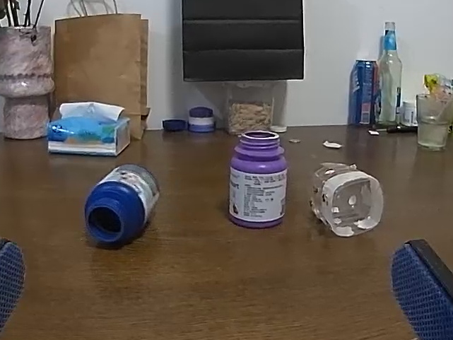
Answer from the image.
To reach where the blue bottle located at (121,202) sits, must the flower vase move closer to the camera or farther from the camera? Closer.
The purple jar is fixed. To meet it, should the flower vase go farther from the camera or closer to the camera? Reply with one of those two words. Closer.
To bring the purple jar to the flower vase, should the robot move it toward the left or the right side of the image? Left.
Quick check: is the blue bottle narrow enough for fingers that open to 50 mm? No.
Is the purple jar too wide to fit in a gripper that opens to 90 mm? No.
